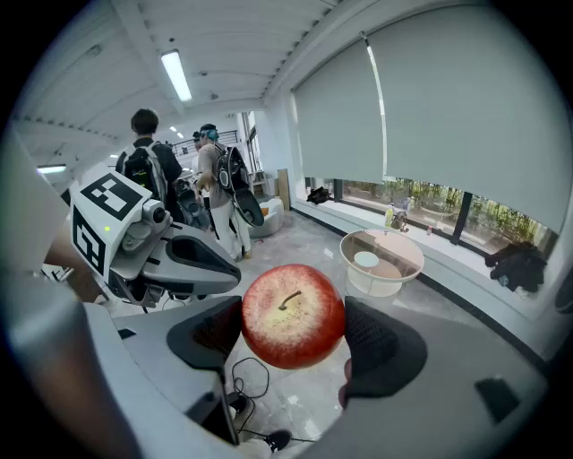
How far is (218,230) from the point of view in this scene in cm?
164.5

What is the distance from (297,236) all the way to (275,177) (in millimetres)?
2252

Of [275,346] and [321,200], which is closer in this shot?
[275,346]

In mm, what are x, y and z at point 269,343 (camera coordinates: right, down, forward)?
(-10, 63, 62)

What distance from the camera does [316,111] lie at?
181.8cm

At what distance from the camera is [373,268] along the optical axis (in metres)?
0.758

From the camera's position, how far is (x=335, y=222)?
2127 mm

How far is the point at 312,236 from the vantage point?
2226 mm

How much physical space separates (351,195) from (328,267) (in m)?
1.364

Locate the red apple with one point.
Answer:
[294, 315]

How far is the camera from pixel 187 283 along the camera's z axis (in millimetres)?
122

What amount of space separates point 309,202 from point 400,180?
64.65 inches

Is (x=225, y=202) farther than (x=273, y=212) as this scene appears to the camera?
No

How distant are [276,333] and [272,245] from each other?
83.03 inches

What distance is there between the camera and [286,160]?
2924 millimetres

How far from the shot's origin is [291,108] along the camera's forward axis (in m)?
2.266

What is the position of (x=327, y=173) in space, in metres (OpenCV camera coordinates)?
(0.699, -1.015, 2.230)

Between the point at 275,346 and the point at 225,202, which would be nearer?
the point at 275,346
